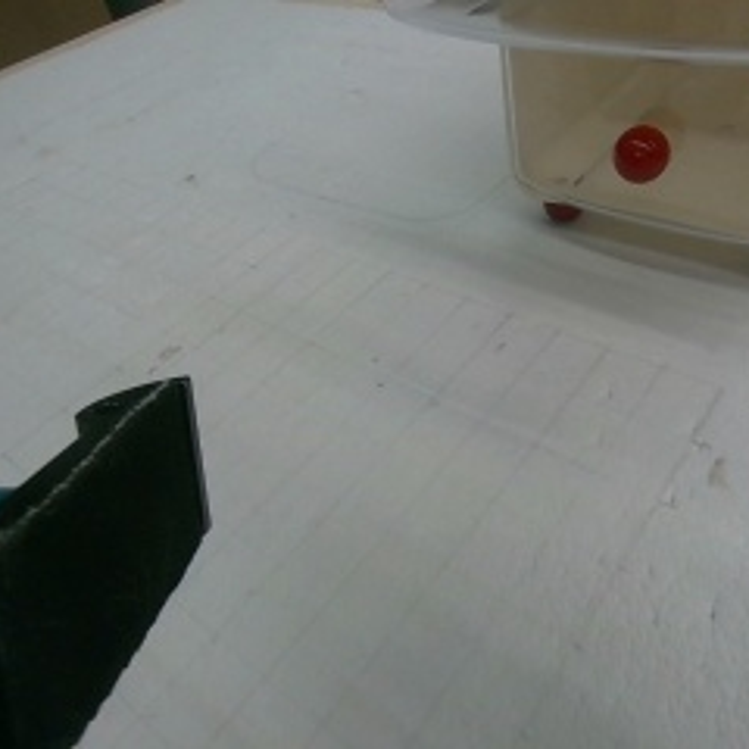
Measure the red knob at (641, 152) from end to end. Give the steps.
Real size: about 1.8 cm
Endpoints: (641, 123), (641, 182)
Apparent size = 182 - 123 = 59 px
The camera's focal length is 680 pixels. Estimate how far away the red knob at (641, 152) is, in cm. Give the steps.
Distance from the camera = focal length * real size / apparent size = 680 * 1.8 / 59 = 20.7 cm
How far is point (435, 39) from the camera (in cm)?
46.3
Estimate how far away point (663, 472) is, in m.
0.19
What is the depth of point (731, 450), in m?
0.19
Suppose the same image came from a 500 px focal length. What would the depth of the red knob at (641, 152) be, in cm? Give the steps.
Distance from the camera = focal length * real size / apparent size = 500 * 1.8 / 59 = 15.3 cm
